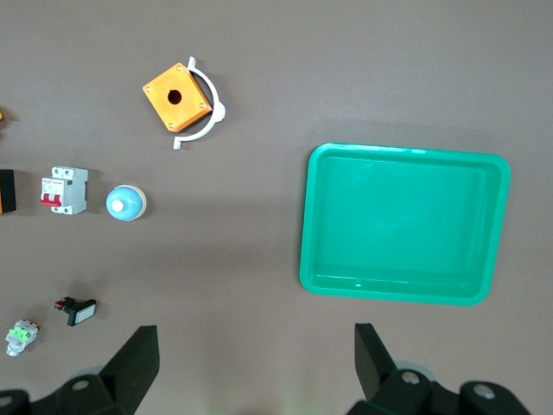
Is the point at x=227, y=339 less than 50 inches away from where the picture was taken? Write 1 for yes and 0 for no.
1
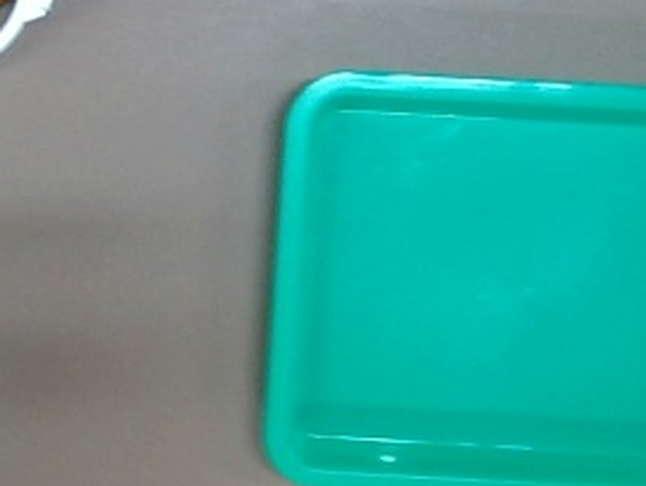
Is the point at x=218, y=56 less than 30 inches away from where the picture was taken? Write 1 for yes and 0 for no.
1
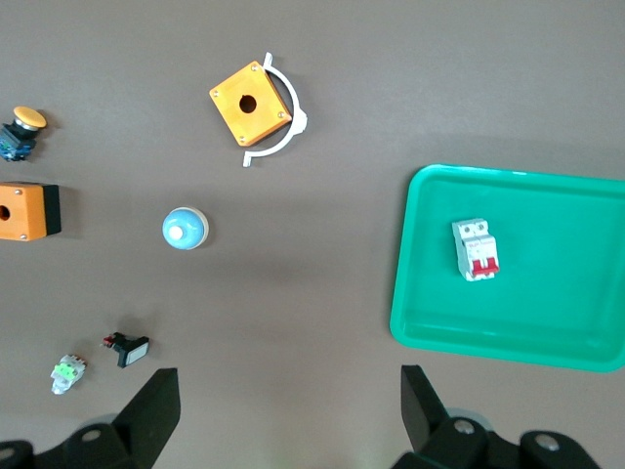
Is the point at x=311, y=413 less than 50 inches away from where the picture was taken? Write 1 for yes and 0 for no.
1
